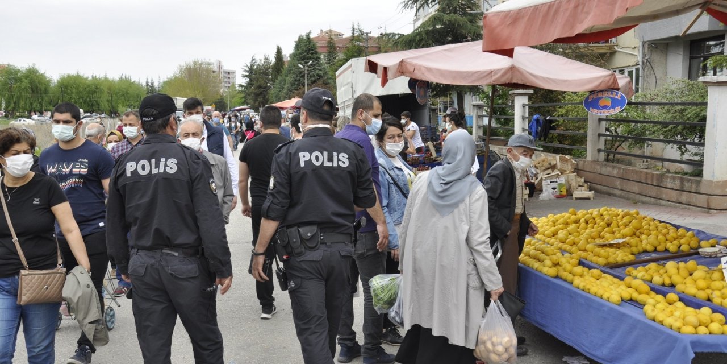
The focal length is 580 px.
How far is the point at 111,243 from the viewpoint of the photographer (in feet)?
11.6

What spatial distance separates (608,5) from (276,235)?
2439 mm

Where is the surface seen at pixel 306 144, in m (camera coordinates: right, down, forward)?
(-0.37, -0.24, 3.73)

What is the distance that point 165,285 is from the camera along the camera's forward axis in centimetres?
331

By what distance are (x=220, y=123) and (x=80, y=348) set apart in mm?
10528

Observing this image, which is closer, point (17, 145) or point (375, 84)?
point (17, 145)

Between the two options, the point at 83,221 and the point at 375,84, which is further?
the point at 375,84

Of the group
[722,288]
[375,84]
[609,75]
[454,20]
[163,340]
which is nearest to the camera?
[163,340]

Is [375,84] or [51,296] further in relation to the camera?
[375,84]

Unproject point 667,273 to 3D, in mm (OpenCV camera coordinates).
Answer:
(2314, 699, 4410)

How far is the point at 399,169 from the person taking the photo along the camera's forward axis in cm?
501

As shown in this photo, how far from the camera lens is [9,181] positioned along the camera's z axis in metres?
3.73

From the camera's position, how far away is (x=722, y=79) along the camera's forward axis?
28.5 ft

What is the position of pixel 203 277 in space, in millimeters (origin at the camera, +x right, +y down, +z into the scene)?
(-958, 571, 3455)

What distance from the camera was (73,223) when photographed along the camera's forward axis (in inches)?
152

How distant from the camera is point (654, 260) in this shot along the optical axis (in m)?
4.99

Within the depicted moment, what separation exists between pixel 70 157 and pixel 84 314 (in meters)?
1.70

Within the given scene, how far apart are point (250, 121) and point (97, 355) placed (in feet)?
32.1

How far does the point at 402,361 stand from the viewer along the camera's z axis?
437 centimetres

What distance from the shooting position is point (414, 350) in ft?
14.2

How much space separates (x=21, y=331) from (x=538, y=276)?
4.96 metres

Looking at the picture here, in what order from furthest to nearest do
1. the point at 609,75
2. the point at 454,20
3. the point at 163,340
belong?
the point at 454,20 > the point at 609,75 > the point at 163,340

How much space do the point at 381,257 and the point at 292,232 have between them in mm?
1283
